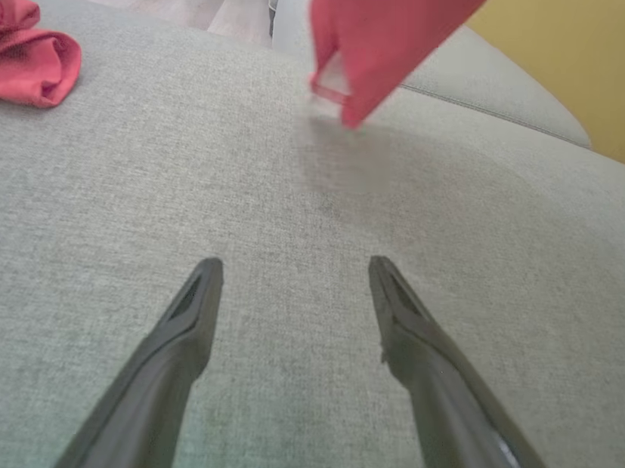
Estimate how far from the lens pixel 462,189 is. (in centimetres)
23.6 centimetres
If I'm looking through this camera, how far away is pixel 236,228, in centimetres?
15.6 centimetres
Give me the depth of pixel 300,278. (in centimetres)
14.9 centimetres
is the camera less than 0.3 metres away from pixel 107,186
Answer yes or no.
yes
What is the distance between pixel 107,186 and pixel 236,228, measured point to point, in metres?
0.056 metres
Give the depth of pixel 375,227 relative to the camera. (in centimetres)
18.4 centimetres
